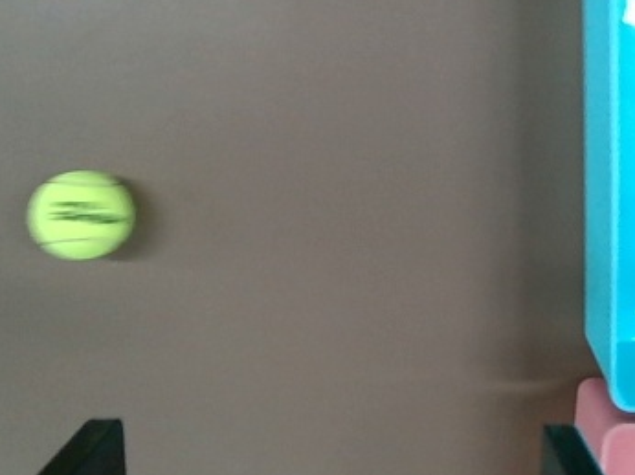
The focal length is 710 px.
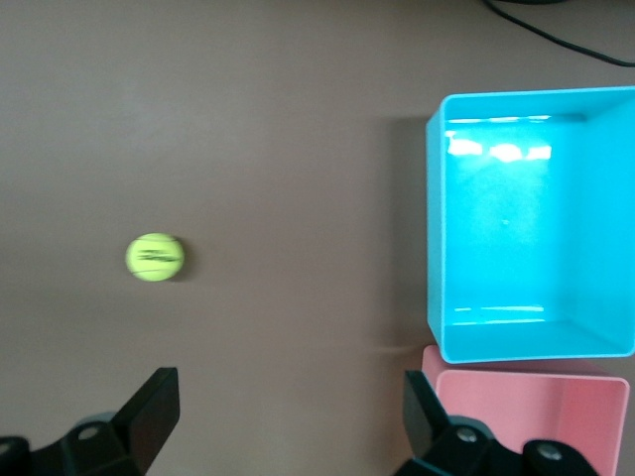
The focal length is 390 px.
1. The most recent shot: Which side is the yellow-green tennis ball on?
left
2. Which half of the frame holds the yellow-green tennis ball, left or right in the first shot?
left
